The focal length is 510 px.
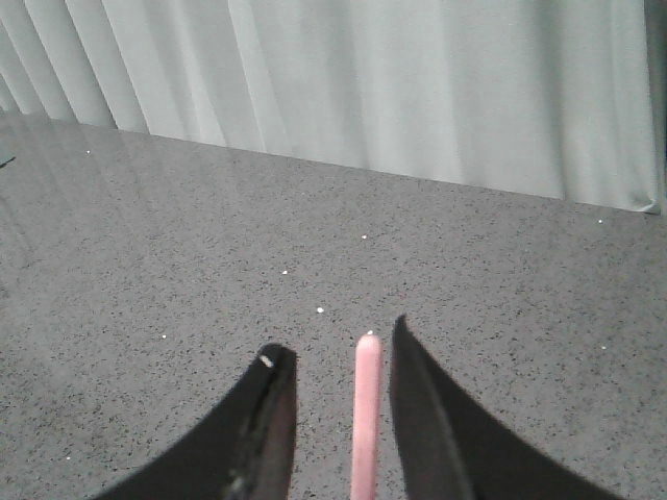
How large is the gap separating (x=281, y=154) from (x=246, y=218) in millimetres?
177

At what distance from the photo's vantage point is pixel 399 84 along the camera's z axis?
24.01 inches

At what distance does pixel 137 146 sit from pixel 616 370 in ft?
2.695

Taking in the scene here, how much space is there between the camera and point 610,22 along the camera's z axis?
17.30 inches

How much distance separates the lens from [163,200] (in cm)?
72.1

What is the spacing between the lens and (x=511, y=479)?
0.209 ft

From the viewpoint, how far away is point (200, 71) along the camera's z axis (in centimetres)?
79.0

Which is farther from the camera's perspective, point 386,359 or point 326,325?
point 326,325

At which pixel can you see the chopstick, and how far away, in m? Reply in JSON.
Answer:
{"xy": [367, 407], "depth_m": 0.138}

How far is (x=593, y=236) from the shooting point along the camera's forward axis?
1.637 feet

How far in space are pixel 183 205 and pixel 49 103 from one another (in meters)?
0.660

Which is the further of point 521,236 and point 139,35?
point 139,35

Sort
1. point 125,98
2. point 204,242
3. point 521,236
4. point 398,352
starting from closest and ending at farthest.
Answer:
1. point 398,352
2. point 521,236
3. point 204,242
4. point 125,98

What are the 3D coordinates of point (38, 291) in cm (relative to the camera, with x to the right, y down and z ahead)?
(-32.7, 5.9, 58.0)

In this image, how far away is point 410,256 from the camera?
52.1cm

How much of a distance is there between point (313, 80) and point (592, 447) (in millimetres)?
512

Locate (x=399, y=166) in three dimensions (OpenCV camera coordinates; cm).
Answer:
(9.1, -9.4, 67.2)

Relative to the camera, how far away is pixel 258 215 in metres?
0.643
